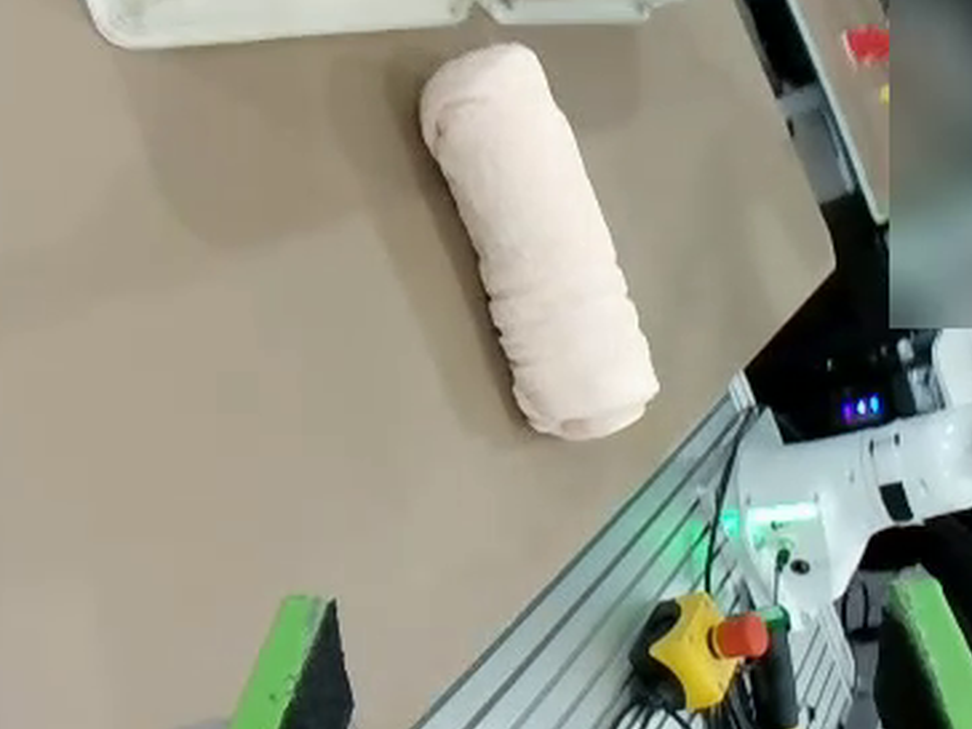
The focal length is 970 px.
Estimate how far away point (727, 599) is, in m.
0.980
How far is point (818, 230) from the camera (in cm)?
111.6
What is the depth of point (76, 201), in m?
0.327
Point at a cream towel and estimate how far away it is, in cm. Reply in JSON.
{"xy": [498, 129], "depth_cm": 49.0}
